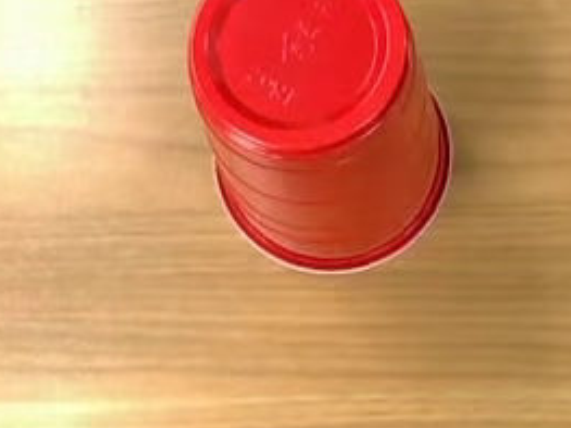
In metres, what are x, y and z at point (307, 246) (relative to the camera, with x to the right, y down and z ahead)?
(0.009, 0.013, 0.321)

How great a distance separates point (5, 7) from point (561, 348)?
27.6cm

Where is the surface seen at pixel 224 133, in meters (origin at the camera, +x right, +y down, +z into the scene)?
(-0.016, -0.022, 0.241)

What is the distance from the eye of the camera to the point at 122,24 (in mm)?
374

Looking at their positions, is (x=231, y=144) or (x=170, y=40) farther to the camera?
(x=170, y=40)

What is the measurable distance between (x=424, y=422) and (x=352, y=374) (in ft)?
0.11

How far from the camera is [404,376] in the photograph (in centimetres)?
32.7

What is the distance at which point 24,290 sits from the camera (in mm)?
355

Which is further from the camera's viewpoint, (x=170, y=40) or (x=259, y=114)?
(x=170, y=40)

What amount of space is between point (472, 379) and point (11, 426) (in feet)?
0.61

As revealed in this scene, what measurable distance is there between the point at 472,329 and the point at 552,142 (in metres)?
0.08

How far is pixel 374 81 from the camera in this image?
23.4cm

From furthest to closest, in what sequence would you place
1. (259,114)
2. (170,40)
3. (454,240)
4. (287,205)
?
(170,40) > (454,240) > (287,205) > (259,114)

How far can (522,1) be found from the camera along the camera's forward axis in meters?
0.35

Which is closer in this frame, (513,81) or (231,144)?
(231,144)

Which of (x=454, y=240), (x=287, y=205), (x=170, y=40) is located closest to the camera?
(x=287, y=205)

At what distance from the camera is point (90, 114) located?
36.7 cm

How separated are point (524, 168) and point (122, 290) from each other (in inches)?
6.71

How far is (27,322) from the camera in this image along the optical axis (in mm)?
352

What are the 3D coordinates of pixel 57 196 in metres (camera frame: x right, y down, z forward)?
(-0.094, -0.007, 0.362)

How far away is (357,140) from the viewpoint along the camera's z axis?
0.771 feet

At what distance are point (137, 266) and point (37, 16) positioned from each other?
11.9cm

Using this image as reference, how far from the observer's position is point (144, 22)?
0.37 metres
